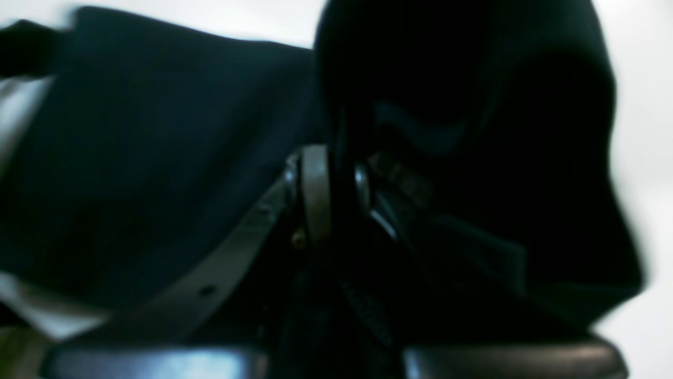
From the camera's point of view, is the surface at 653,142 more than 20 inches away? No
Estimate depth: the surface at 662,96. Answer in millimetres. Around 204 millimetres.
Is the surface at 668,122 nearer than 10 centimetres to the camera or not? No
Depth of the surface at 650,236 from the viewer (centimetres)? Its depth is about 18.2 centimetres.
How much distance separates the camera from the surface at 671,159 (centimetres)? It's about 19.6 centimetres away.
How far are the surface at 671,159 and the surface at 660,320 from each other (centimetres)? About 11.0 centimetres.
